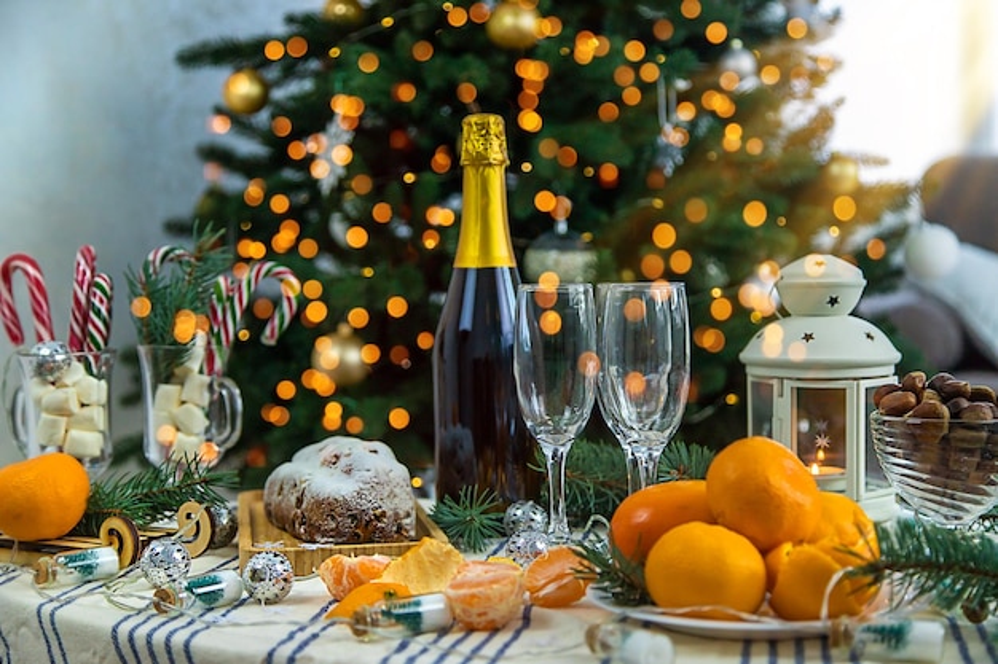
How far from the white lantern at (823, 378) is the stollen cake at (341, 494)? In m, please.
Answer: approximately 0.38 metres
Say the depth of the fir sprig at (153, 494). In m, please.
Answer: approximately 1.36 metres
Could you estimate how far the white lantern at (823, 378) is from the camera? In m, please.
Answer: approximately 1.33 metres
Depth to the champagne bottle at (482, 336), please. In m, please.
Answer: approximately 1.43 metres
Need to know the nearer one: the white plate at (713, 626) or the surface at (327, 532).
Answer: the white plate at (713, 626)
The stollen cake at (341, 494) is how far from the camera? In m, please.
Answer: approximately 1.29 metres
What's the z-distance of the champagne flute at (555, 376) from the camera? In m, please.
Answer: approximately 1.23 metres
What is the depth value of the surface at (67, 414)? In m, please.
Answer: approximately 1.46 metres
